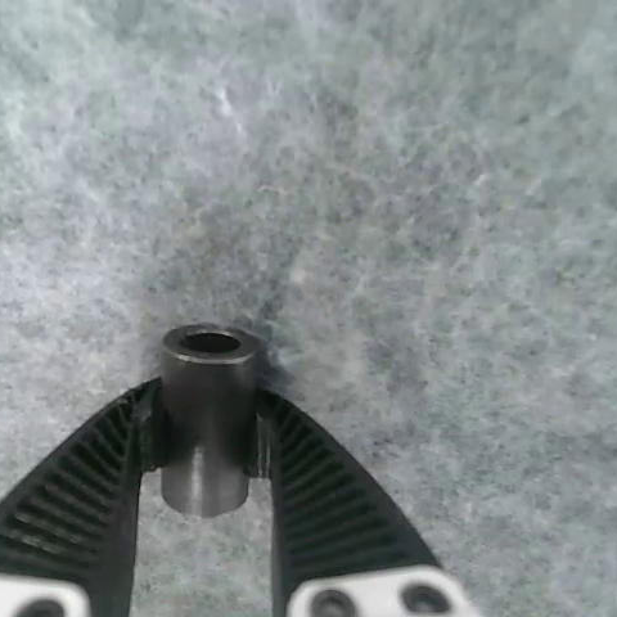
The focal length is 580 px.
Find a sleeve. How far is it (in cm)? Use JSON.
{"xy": [205, 444], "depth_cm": 11.1}
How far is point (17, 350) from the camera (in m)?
0.125
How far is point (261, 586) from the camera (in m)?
0.142
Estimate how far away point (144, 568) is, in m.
0.141
